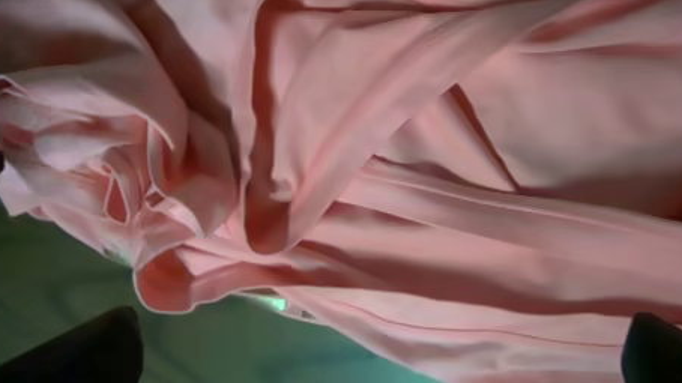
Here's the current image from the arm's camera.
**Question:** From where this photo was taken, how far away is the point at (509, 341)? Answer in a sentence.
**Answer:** I'd estimate 0.191 m.

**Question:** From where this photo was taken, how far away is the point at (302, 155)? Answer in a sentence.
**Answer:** I'd estimate 0.228 m.

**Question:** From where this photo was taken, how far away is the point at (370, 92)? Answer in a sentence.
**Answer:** I'd estimate 0.206 m.

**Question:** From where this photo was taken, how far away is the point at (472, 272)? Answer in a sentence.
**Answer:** I'd estimate 0.203 m.

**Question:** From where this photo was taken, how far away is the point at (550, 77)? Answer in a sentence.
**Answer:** I'd estimate 0.180 m.

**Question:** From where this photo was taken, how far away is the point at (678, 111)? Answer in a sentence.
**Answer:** I'd estimate 0.163 m.

